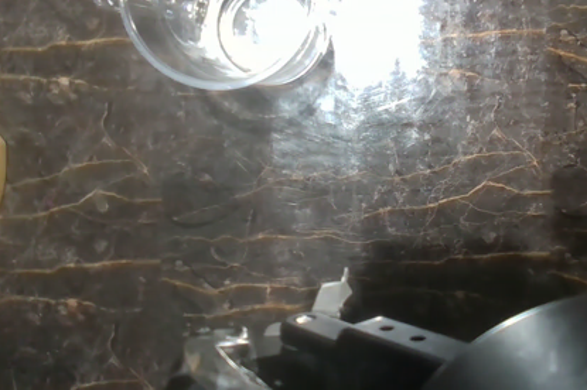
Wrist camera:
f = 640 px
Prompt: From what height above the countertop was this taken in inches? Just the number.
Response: 16.4

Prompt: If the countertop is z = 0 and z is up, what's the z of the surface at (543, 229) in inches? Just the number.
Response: 0.0

